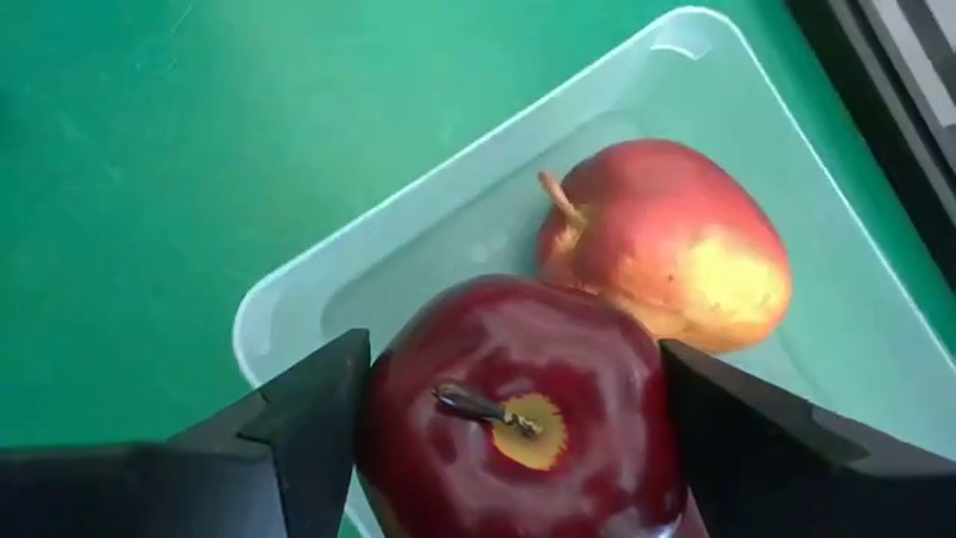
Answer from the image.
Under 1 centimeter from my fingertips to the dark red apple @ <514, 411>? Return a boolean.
False
